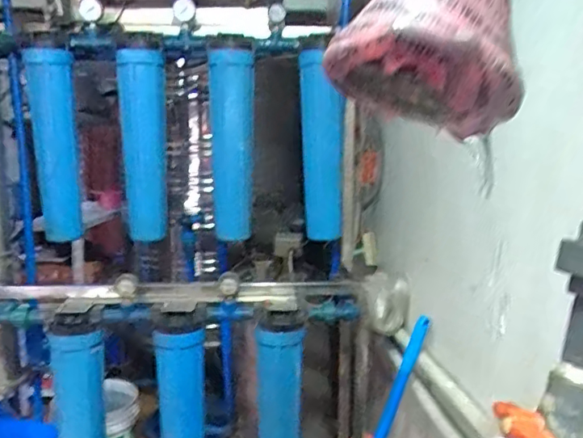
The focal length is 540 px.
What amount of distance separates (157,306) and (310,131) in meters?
0.659

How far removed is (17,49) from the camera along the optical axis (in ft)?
5.077

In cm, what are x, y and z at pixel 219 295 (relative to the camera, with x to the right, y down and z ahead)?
(-19.1, 20.1, 141.5)

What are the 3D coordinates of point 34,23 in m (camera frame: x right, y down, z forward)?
(-0.743, -0.563, 1.550)

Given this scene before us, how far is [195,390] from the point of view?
134.0 centimetres

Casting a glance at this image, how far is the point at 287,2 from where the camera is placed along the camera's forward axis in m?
1.581

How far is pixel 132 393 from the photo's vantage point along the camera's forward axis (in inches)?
88.97

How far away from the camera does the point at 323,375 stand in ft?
7.039

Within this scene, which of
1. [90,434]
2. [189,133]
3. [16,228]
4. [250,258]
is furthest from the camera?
[189,133]

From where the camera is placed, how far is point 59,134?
1556 millimetres

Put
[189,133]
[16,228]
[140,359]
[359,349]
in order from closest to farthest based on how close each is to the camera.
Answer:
[359,349] → [16,228] → [189,133] → [140,359]

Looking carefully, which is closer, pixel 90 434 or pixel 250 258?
pixel 90 434

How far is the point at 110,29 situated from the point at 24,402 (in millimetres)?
1066

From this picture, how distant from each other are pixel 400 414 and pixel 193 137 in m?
1.486

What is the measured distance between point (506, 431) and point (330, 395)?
70.49 inches

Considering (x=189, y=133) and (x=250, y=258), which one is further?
(x=189, y=133)

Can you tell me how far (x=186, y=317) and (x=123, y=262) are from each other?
1.491m

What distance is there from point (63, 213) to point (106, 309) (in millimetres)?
405

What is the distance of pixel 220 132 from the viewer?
1.566 metres

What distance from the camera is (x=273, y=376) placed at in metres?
1.418

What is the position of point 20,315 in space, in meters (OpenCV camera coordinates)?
(-0.699, 0.249, 1.385)

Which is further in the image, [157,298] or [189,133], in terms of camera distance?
[189,133]

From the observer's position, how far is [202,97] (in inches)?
90.96
